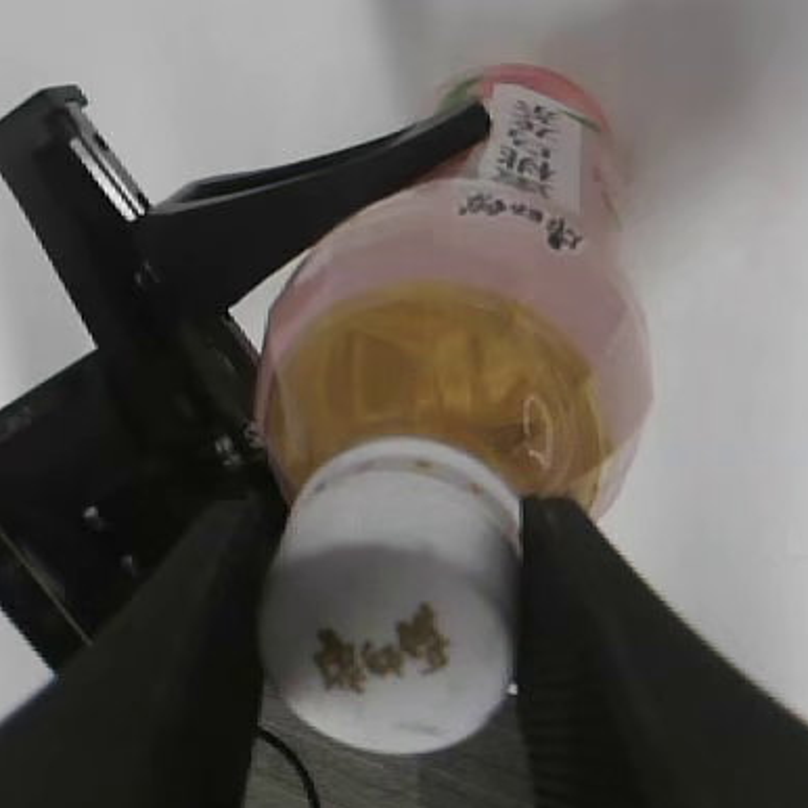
The straight-line distance between the gripper tips and the cap at x=390, y=612 is 1.1cm.
